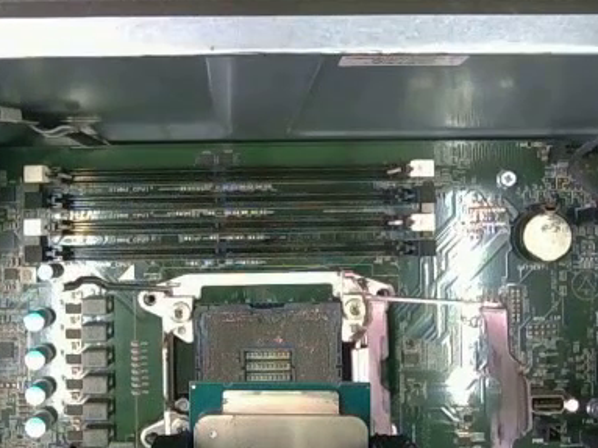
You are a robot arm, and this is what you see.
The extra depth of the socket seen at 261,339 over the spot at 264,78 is 4 in.
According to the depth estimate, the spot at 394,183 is 10 in from the camera.
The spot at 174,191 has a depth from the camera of 10 in.
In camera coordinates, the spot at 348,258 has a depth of 10 in.
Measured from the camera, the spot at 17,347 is 9 in away.
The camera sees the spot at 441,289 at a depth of 10 in.
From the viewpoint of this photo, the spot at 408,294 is 10 in away.
